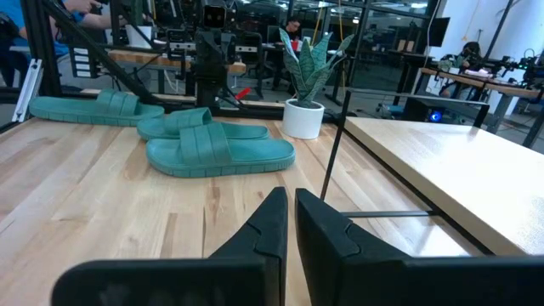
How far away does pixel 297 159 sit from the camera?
0.561 meters

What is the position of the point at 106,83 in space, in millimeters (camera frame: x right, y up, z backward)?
(-1001, 408, -1683)

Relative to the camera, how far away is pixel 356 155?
620mm

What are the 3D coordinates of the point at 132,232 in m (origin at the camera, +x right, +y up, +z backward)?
(-0.160, -0.095, -0.319)

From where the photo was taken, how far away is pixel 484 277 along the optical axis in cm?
3.7

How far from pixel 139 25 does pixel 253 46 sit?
154.6 cm

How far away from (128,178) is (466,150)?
0.439 metres

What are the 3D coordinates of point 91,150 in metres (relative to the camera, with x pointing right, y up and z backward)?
(-0.316, 0.001, -0.485)

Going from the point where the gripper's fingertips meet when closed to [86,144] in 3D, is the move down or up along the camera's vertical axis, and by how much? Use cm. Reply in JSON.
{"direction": "up", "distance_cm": 3.0}

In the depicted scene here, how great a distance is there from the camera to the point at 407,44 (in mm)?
4020

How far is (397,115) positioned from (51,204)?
4200 millimetres

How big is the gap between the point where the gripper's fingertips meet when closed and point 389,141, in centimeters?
20.2

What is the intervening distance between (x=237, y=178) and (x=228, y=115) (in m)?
0.322

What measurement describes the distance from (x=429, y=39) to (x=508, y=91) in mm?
1436

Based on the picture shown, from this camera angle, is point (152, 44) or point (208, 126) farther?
point (152, 44)

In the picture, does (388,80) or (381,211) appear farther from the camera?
(388,80)

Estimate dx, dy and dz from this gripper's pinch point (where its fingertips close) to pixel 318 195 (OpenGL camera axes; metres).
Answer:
(0.066, -0.053, -0.336)

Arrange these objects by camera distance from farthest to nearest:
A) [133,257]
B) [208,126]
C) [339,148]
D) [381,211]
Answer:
[339,148], [208,126], [381,211], [133,257]

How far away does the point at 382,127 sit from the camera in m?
0.315

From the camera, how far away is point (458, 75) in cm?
311.2

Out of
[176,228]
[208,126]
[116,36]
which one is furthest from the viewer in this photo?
[116,36]

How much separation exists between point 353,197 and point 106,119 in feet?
1.704

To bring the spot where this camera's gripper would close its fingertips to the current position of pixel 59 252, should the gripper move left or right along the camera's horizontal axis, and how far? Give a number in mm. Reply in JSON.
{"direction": "left", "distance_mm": 225}

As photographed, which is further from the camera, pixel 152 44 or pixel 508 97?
pixel 508 97

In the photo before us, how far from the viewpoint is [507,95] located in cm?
270.0

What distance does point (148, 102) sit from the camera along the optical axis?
27.13 inches

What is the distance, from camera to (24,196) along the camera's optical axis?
1.148ft
